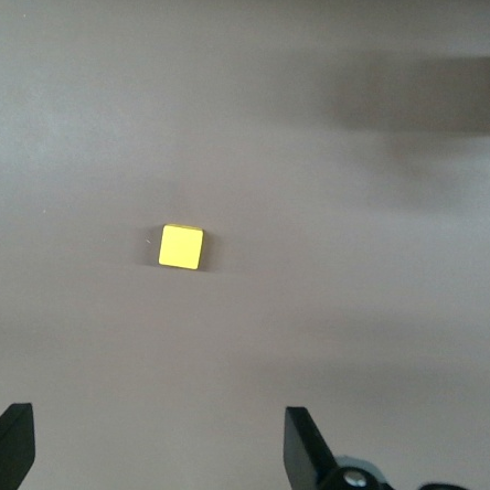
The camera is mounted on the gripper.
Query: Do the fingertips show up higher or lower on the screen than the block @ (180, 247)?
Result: Lower
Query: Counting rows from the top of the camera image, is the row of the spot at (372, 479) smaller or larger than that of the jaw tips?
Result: Larger
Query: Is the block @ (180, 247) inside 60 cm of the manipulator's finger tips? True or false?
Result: True
